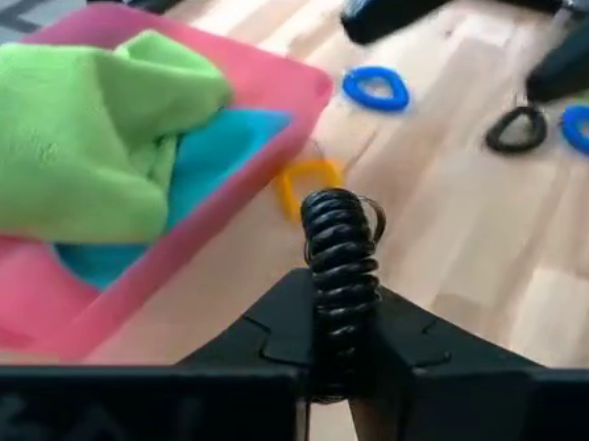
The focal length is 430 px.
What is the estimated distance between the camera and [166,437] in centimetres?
3.6

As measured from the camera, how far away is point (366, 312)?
0.263 feet

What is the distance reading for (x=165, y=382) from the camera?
34mm

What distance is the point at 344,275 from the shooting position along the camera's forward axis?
0.09 metres

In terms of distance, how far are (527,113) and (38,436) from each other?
40.9 centimetres

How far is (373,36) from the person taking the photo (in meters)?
0.17

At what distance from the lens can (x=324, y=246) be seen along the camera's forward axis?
0.09 metres

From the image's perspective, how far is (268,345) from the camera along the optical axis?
0.06 meters

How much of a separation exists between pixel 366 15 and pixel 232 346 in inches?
5.47

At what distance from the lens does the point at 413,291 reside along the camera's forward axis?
0.27 meters

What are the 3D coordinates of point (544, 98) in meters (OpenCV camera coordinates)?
(0.078, -0.038, 0.137)

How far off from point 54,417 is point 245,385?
0.02 meters

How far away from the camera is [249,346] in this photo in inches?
2.51

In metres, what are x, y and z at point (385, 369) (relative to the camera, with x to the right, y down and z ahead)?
(0.015, 0.024, 0.070)

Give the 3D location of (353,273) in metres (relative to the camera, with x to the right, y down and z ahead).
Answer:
(0.012, 0.011, 0.087)
